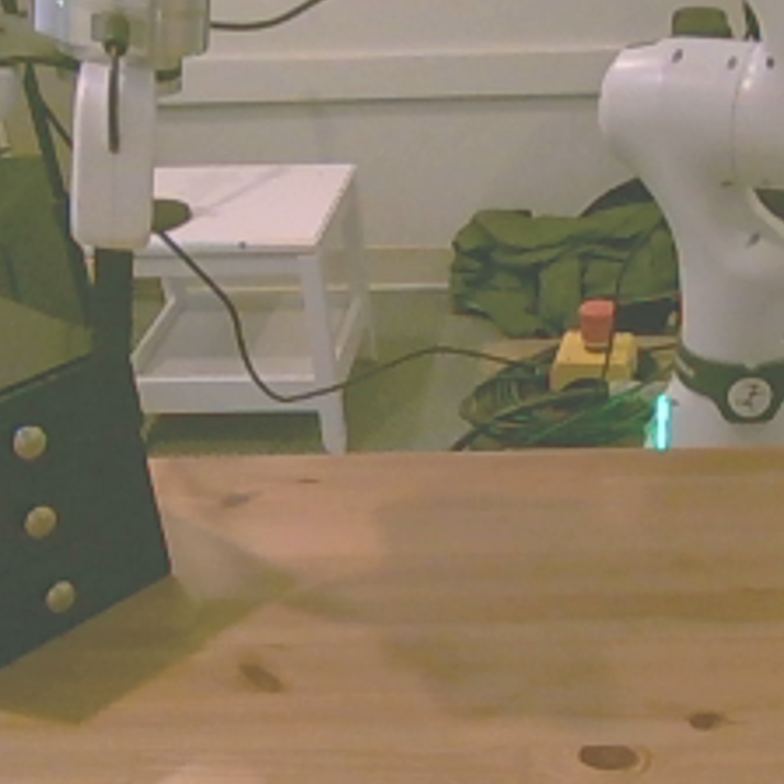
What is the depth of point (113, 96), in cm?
60.3
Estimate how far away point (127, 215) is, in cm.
63.4
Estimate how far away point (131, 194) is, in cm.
63.0
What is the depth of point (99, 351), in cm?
75.8
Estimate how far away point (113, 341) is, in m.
0.756
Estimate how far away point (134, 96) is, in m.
0.618
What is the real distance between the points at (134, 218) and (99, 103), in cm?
5.2
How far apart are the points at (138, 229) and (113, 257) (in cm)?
9.3
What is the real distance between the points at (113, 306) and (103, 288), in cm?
1.2
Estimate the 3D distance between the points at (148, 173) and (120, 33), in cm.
6.4
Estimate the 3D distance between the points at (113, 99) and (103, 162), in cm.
3.1
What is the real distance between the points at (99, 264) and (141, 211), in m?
0.102
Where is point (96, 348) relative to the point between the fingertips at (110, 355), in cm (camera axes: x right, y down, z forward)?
-0.4, -0.2, -1.3
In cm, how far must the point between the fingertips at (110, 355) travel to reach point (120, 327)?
2.5
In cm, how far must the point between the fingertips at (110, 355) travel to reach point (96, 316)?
3.1
